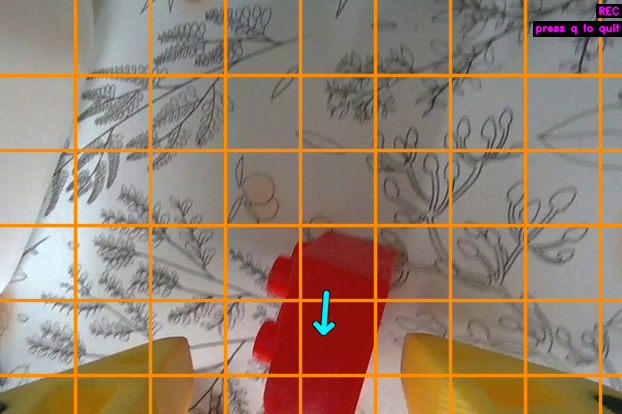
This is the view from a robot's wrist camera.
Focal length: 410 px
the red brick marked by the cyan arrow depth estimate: 0.080 metres.
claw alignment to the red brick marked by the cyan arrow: Right 0.005 metres; up 0.014 metres.
